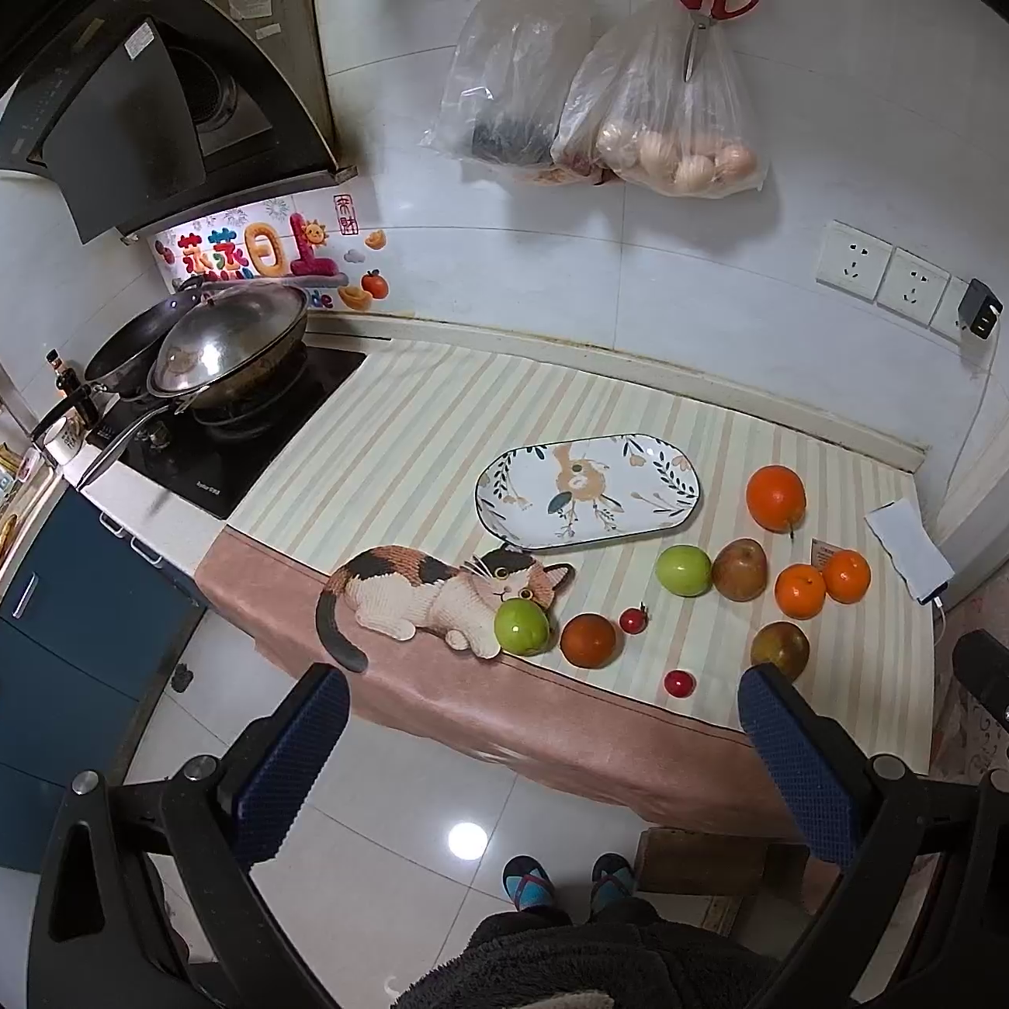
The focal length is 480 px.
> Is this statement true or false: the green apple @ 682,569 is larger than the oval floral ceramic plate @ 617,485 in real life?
false
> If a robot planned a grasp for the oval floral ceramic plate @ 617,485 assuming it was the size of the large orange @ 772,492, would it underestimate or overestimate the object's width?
underestimate
